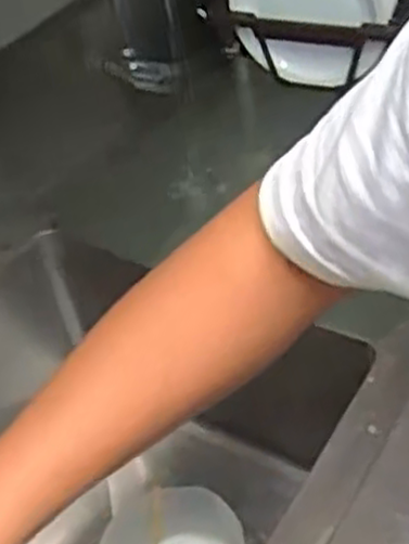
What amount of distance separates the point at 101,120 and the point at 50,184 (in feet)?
0.389

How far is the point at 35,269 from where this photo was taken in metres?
1.063

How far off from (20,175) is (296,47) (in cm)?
41.8

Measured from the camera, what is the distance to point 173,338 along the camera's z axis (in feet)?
1.417

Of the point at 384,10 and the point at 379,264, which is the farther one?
the point at 384,10

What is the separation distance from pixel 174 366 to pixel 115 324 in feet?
0.130

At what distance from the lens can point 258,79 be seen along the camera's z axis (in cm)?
125.2

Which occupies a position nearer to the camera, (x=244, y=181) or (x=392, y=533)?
(x=392, y=533)

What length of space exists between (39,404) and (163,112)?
834mm

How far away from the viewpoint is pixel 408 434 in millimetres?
730

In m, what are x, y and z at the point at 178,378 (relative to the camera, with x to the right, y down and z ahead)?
(-0.013, 0.056, 0.434)

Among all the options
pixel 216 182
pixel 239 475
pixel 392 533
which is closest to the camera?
pixel 392 533

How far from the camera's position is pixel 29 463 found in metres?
0.428

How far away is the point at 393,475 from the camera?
69.2 centimetres

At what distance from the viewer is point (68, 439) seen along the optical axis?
0.429 meters

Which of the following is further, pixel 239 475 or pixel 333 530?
pixel 239 475

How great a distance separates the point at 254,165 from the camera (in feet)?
3.952

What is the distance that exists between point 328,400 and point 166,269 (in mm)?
690

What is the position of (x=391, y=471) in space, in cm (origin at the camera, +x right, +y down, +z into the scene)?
(16.0, 17.1, 69.4)

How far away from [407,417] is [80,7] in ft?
2.340

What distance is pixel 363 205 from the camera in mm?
373

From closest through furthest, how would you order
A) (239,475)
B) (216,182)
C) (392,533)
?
1. (392,533)
2. (239,475)
3. (216,182)

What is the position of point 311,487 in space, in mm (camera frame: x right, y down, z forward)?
(96, 192, 729)
